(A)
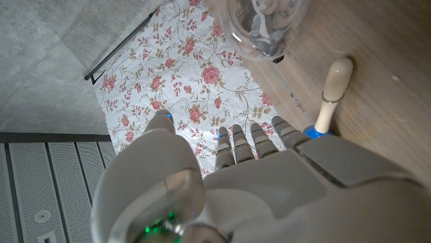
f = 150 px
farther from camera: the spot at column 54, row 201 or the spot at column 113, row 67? I think the spot at column 54, row 201.
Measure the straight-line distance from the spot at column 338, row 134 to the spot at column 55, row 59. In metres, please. Best guess: 1.297 m.
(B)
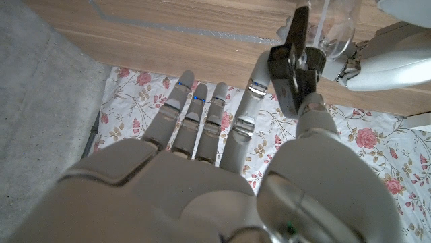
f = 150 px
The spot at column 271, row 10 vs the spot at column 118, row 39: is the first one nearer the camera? yes
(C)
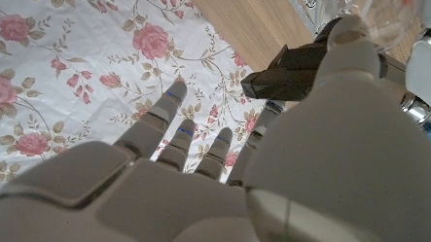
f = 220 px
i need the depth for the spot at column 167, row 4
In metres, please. It's roughly 0.545 m from the lens.
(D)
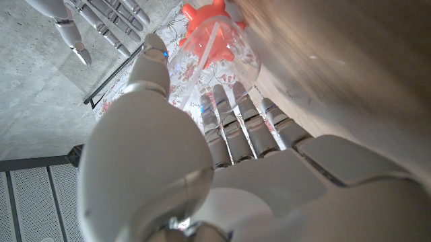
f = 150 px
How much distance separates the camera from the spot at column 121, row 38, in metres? That's 0.820 m.
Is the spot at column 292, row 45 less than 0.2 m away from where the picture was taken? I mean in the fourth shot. yes
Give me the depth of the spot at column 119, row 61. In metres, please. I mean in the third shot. Approximately 0.511 m.
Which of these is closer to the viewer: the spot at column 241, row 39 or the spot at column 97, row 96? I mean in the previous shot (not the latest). Pretty sure it's the spot at column 97, row 96.
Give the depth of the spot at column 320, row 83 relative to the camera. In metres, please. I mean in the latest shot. Estimated at 0.097 m.
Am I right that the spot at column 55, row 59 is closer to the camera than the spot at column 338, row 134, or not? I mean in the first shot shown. no
